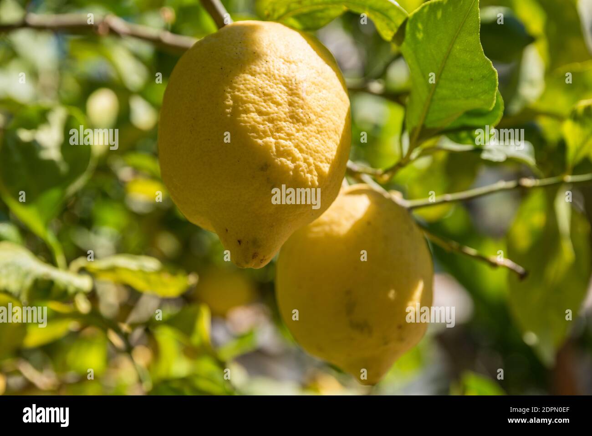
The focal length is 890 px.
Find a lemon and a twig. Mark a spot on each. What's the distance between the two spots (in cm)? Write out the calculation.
Lemon: pixel (254, 135), depth: about 32.5 cm
Twig: pixel (442, 240), depth: about 41.6 cm
Difference in the image plane: about 9.3 cm
Depth difference = 41.6 - 32.5 = 9.1 cm
Straight-line distance = sqrt(difference in the image plane^2 + depth difference^2) = sqrt(9.3^2 + 9.1^2) = 13.0 cm
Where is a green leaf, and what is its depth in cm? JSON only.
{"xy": [138, 274], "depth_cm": 41.5}
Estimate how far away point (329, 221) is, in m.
0.38
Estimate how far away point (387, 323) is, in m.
0.37
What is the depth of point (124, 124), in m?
0.57
